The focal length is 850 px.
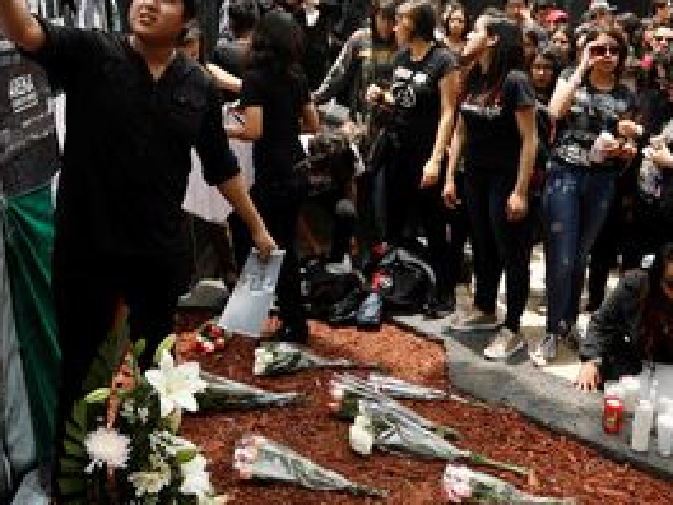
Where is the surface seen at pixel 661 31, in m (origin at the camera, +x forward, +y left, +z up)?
(7.22, -2.81, 1.92)

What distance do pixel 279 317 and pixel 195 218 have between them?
1154mm

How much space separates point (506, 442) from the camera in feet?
14.1

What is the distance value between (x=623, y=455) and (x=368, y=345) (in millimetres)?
1719

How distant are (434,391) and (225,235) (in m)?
2.07

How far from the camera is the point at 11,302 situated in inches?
138

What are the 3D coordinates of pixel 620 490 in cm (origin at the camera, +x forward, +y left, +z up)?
(396, -127, -104)

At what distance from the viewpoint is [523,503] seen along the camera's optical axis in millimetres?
3788

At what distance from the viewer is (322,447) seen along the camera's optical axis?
13.4 ft

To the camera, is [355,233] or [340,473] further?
[355,233]

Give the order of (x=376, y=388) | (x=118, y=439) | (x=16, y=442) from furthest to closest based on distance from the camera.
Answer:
1. (x=376, y=388)
2. (x=16, y=442)
3. (x=118, y=439)

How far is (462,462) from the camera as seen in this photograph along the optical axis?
407 centimetres

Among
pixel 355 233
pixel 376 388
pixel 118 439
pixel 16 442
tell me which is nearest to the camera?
pixel 118 439

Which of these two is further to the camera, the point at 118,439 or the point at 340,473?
the point at 340,473

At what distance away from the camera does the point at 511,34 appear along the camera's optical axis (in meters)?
5.08

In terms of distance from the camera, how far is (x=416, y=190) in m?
6.14

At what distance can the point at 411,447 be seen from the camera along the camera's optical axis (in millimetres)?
4094

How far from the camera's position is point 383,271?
5.98 metres

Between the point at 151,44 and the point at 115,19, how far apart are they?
2.26 m

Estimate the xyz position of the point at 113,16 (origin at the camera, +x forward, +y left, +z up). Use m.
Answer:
(5.15, 1.39, 1.47)

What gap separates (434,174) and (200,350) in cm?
187

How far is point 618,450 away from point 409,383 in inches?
45.8

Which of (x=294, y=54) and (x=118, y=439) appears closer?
(x=118, y=439)
